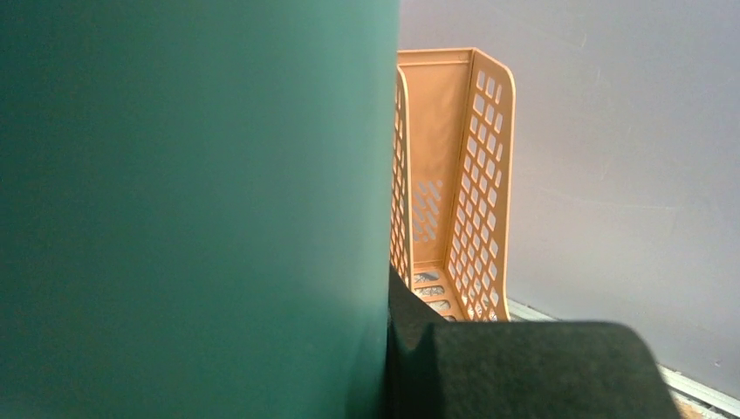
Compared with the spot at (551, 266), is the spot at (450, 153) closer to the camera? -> Yep
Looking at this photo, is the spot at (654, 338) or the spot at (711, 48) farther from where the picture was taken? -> The spot at (654, 338)
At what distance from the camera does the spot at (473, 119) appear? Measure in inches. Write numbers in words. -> Fourteen inches
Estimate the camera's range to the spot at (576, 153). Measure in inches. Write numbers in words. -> Fifteen inches
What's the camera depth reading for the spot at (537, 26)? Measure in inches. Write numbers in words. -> Thirteen inches
